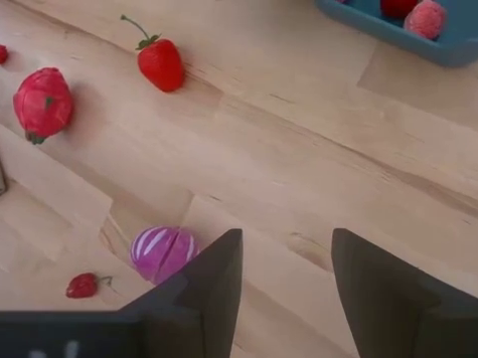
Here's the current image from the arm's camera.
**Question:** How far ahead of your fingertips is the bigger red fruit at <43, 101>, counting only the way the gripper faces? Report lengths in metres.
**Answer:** ~0.220 m

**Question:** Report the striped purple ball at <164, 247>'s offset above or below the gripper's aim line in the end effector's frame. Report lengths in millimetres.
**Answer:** Down by 78 mm

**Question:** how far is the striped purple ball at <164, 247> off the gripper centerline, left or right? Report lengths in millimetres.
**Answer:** Left by 85 mm

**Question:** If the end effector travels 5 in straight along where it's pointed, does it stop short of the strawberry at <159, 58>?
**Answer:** Yep

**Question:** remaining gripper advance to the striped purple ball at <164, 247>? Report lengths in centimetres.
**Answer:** ~12.0 cm

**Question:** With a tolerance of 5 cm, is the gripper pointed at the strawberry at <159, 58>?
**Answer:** Nope

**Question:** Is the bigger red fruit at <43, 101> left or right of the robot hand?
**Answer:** Left

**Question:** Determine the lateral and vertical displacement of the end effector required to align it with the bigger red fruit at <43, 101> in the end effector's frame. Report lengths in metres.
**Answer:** Left by 0.218 m, up by 0.021 m

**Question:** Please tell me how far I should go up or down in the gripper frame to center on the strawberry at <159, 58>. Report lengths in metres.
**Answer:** Up by 0.058 m

